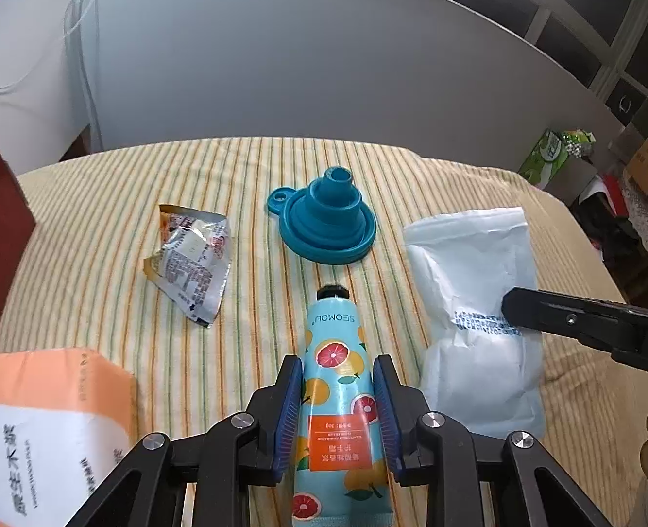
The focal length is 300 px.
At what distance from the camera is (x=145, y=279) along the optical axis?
0.501 feet

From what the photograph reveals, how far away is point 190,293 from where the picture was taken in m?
0.142

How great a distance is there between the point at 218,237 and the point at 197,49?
0.493 meters

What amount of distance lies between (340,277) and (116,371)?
130 mm

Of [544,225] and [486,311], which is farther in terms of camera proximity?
[544,225]

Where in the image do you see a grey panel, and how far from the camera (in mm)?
(295, 61), 472 mm

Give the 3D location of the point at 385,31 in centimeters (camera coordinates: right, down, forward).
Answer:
(10.8, -44.2, 43.1)

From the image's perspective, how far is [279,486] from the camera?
10.4 centimetres

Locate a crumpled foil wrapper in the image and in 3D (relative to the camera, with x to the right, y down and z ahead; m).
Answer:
[193, 265], at (-0.067, 0.000, 0.145)

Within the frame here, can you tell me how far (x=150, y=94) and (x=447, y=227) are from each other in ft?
2.008

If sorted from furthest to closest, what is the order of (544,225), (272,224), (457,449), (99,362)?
1. (544,225)
2. (272,224)
3. (99,362)
4. (457,449)

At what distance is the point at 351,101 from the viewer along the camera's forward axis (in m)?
0.556

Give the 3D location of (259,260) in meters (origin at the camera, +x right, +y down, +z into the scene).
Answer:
(-0.038, -0.002, 0.173)

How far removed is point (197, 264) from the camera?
0.146 metres

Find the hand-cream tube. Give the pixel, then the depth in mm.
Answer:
(339,401), 100 mm

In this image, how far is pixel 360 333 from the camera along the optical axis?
0.421 feet

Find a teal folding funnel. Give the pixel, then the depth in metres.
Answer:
(329, 217), 0.171 metres

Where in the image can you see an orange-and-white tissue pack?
[47,430]

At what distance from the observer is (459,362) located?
12.4cm

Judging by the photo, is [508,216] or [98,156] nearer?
[508,216]

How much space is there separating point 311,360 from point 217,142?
210 millimetres

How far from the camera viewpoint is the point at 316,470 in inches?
3.18
